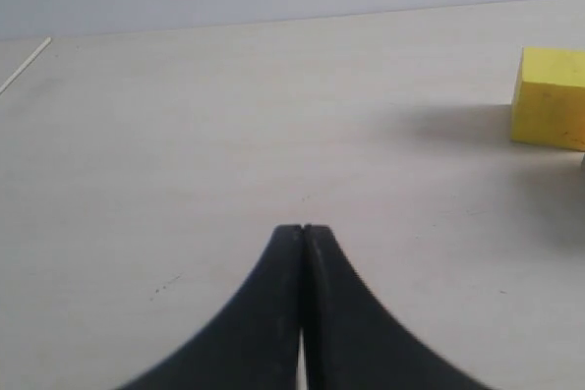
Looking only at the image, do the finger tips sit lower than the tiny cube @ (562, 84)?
yes
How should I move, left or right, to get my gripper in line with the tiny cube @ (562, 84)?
right
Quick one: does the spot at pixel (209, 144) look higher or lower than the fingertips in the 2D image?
higher
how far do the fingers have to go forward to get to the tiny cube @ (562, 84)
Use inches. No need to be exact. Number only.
10
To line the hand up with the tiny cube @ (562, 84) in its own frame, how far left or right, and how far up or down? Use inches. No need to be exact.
right 8 and down 1
